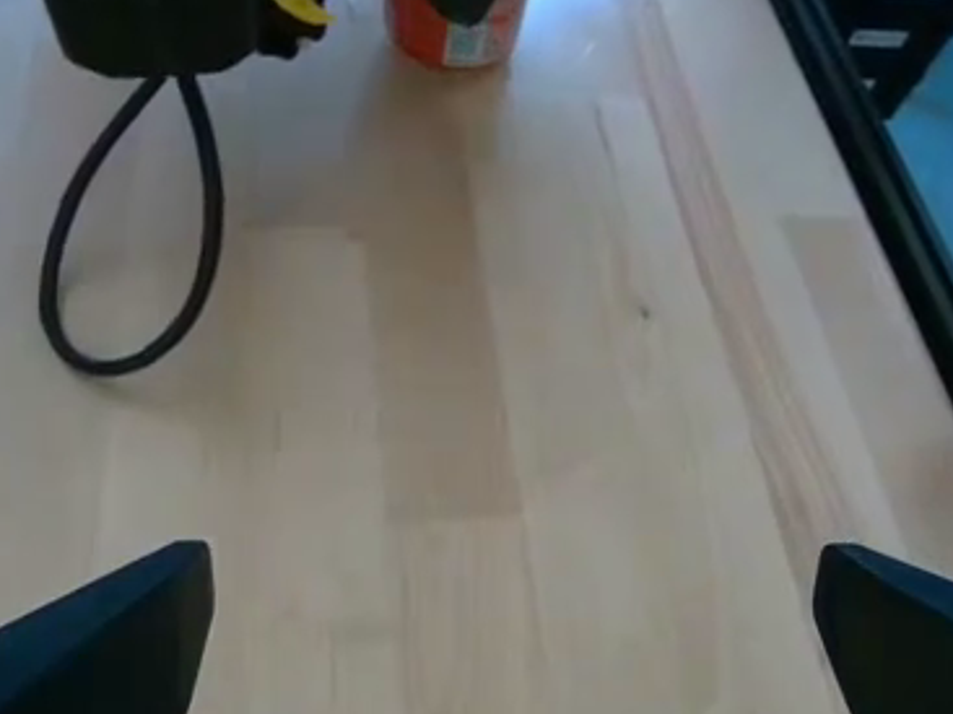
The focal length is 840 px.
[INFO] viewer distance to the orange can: 385 mm
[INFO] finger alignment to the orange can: 2 mm left / 90 mm up
